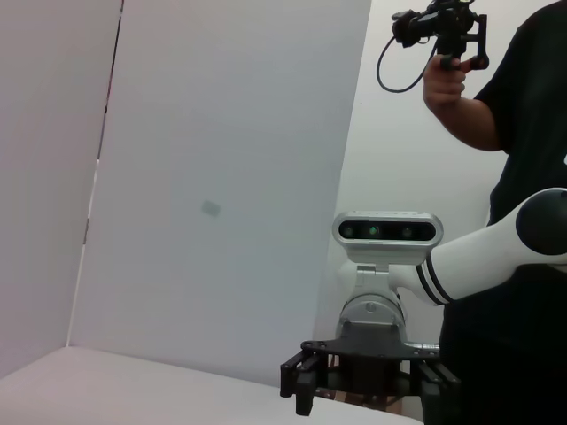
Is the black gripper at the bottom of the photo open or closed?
It looks open.
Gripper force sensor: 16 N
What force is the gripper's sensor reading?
16 N
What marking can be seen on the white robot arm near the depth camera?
There is a dark band around the white arm.
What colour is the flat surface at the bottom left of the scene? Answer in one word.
White
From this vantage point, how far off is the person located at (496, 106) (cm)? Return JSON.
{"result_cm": 91.1}
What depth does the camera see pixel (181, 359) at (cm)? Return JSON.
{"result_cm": 93.5}
